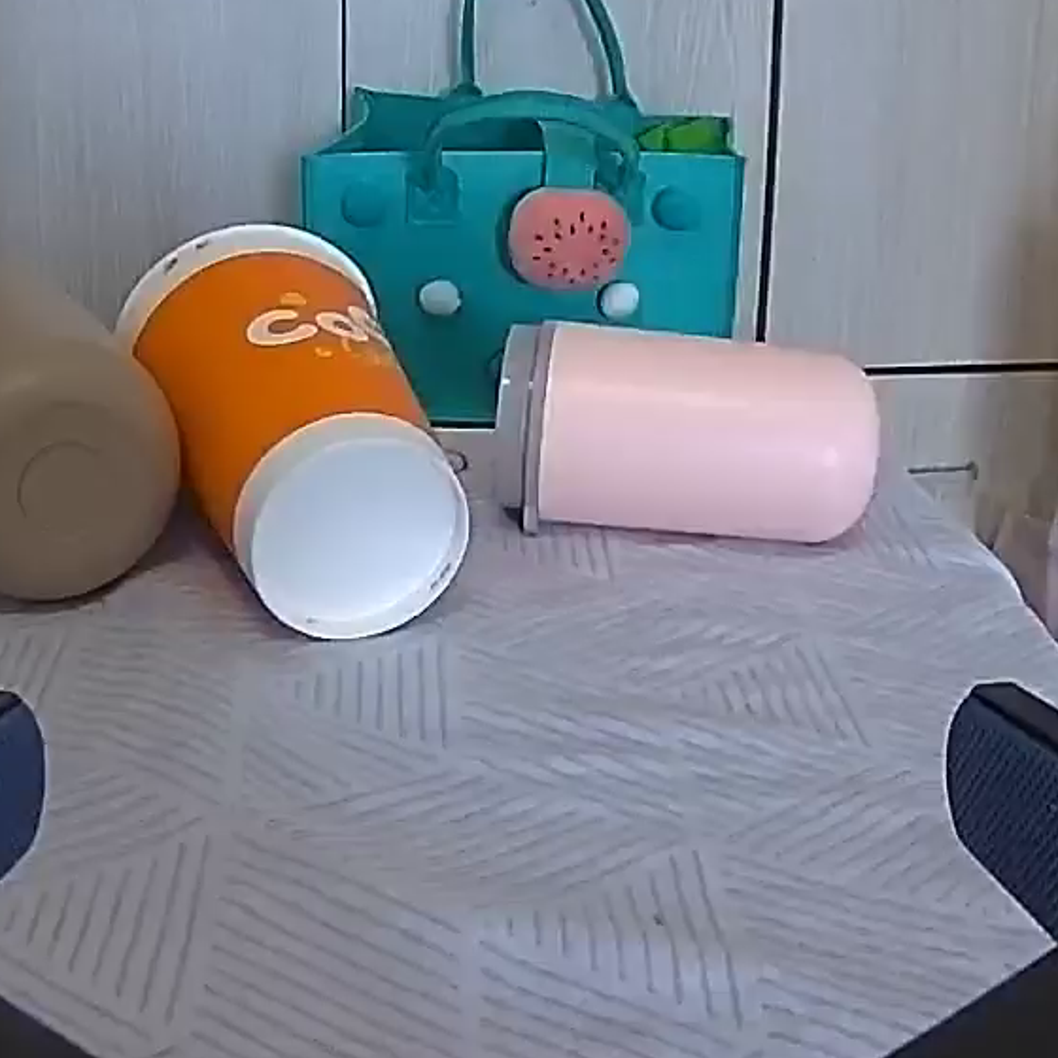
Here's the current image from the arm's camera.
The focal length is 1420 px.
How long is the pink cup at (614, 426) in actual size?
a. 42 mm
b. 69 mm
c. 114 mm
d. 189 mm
c
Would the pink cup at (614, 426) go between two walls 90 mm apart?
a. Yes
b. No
a
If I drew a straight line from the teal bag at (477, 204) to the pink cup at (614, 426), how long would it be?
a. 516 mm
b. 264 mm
a
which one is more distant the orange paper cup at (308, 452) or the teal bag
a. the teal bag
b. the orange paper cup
a
